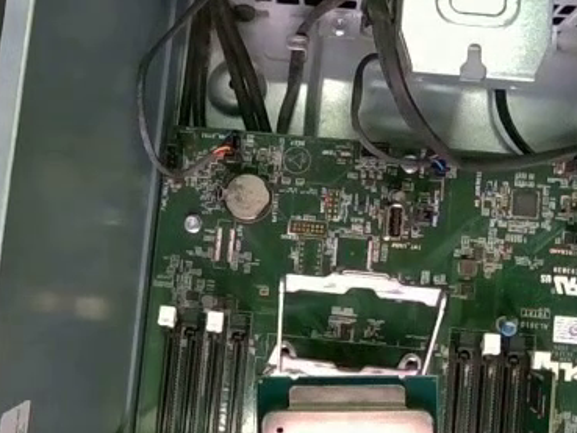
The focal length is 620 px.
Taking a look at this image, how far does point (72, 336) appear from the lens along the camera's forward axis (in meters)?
0.204

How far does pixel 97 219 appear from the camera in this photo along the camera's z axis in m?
0.216

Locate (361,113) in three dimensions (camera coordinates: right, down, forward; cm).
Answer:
(3.5, -4.9, 29.3)

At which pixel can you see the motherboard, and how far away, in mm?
[549, 236], 270 mm

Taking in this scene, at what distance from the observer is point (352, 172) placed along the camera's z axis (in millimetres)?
277

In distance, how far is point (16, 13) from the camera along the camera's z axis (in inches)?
5.26

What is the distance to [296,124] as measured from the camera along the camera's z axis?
0.295 meters

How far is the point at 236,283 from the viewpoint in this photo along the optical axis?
278mm

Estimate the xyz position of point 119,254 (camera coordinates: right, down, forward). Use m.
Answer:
(-0.066, 0.014, 0.242)

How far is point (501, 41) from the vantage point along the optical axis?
0.636 feet

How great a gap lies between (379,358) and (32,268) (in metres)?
0.151

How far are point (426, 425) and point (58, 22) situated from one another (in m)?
0.142

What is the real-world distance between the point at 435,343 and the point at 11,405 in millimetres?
173

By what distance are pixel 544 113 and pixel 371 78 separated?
83 mm

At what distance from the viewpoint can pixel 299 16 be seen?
29.7cm

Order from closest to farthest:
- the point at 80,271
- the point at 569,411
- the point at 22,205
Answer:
1. the point at 22,205
2. the point at 80,271
3. the point at 569,411

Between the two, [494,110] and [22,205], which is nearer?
[22,205]

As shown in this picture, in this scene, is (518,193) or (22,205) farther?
(518,193)
